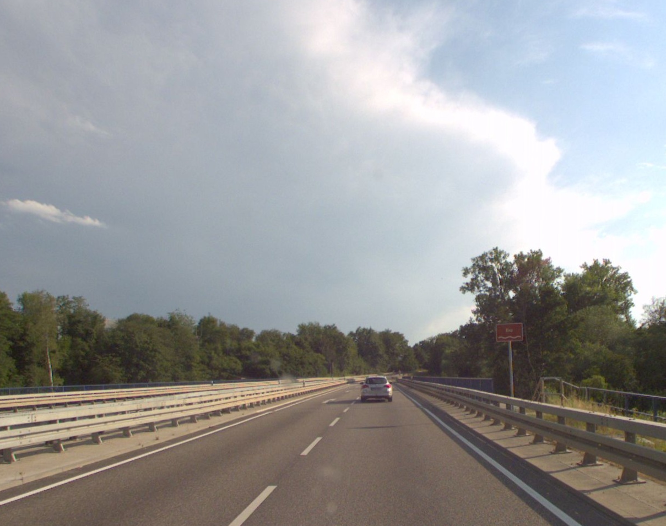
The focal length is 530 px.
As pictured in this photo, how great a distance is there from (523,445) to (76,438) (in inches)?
411

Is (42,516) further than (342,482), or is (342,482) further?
(342,482)

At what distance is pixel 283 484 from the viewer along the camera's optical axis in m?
7.01

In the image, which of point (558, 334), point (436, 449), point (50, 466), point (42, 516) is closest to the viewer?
point (42, 516)

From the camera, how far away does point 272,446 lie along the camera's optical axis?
1106cm

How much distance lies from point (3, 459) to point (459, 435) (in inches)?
368

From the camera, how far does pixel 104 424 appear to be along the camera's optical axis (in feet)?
40.0

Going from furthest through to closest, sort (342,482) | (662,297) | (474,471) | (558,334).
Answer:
(662,297)
(558,334)
(474,471)
(342,482)

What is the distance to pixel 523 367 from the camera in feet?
186

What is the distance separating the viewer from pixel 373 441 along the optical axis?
1161 cm

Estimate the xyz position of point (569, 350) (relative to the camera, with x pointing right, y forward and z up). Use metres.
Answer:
(27.02, 57.95, -9.49)

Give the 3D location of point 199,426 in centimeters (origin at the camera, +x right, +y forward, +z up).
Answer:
(-393, 1572, -479)

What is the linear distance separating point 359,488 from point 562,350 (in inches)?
2327

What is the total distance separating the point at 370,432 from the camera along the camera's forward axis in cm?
1347

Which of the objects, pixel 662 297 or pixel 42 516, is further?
pixel 662 297

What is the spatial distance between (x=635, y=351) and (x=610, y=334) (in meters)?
5.46

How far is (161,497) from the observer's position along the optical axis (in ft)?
21.1

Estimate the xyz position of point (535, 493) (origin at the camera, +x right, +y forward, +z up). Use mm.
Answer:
(2491, 5971, -2742)

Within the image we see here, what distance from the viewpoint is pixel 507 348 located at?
59.3 meters

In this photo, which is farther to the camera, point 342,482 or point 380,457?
point 380,457

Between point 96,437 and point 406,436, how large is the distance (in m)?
7.21

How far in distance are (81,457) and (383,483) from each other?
5.94 meters

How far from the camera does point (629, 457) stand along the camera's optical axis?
570 centimetres
